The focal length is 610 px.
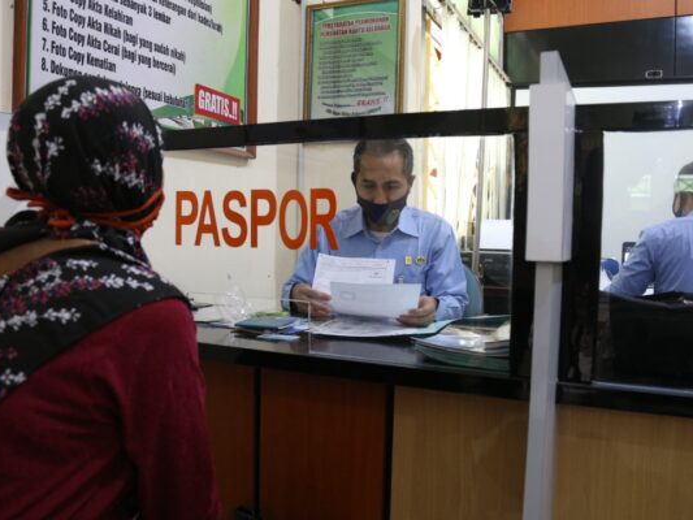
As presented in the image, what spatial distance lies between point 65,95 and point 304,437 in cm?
81

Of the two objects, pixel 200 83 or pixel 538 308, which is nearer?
pixel 538 308

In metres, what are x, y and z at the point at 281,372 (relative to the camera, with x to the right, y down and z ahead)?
(-0.13, 0.23, 1.25)

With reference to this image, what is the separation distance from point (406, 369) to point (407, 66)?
2456mm

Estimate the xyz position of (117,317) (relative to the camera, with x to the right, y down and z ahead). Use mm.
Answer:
(-251, 63, 667)

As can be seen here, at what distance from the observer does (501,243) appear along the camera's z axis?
3.61 ft

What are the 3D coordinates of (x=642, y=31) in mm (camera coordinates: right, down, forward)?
(2097, -1614, 4354)

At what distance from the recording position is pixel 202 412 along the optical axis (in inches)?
29.2

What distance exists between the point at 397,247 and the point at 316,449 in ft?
1.51

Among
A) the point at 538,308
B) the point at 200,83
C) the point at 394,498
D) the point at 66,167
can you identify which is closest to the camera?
the point at 66,167

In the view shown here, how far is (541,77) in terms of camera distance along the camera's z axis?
0.92 metres

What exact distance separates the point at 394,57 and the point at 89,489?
2.76 metres

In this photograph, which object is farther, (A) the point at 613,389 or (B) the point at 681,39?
(B) the point at 681,39

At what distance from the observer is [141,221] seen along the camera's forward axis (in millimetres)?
770

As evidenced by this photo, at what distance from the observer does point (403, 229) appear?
54.6 inches

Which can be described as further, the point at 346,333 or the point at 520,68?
the point at 520,68

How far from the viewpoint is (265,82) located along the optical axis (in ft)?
9.16

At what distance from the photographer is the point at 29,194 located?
733mm

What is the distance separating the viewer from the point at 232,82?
2476 millimetres

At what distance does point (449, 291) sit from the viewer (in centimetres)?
141

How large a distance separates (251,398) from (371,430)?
0.28 metres

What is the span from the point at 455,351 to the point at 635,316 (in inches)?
12.0

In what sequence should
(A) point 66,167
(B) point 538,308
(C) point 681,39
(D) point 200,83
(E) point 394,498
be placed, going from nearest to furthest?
(A) point 66,167 < (B) point 538,308 < (E) point 394,498 < (D) point 200,83 < (C) point 681,39
